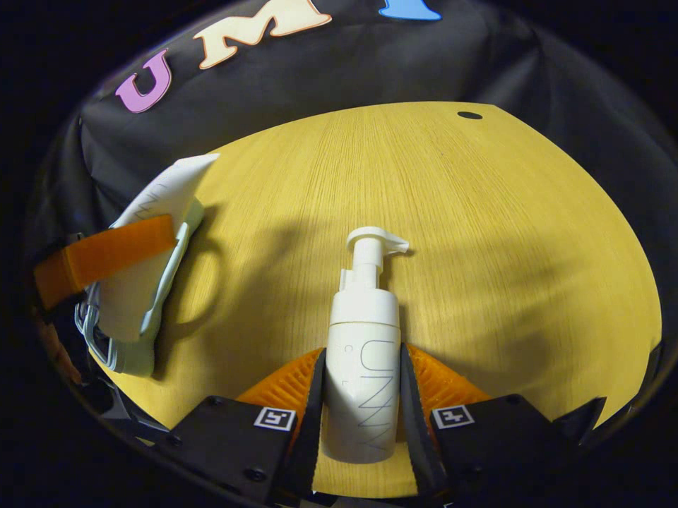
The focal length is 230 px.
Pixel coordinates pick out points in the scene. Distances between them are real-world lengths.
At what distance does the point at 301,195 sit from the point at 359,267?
0.488 ft

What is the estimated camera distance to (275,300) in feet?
0.588

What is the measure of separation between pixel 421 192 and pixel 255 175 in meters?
0.258

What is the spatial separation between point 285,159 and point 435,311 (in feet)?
1.082

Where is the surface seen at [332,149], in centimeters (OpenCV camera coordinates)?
(-1.3, -18.3, 31.6)

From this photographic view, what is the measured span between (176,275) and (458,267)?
0.313 meters

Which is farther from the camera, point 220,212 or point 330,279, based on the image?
point 220,212

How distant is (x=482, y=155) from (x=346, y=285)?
0.270 metres

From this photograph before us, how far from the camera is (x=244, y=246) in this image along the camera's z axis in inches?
9.05

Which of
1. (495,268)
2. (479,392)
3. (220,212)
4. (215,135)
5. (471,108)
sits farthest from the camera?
(215,135)

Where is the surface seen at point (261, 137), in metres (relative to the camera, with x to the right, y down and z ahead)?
(-0.199, -0.326, 0.470)

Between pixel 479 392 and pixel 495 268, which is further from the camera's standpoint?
pixel 495 268

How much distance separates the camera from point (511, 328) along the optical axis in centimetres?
11.8

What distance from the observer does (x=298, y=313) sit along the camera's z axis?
16.8 cm

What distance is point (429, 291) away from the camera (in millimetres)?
154

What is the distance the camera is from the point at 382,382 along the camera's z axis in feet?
0.327

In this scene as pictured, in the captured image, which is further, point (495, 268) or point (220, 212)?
point (220, 212)

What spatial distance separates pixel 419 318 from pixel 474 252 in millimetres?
79

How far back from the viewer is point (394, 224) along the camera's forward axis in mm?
199

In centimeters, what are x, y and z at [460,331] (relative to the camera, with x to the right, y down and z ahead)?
(8.2, 6.0, 13.1)

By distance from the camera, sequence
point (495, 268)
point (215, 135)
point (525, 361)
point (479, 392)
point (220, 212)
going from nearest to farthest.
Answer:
point (479, 392) < point (525, 361) < point (495, 268) < point (220, 212) < point (215, 135)

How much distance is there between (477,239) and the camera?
16.8cm

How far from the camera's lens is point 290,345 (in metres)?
0.153
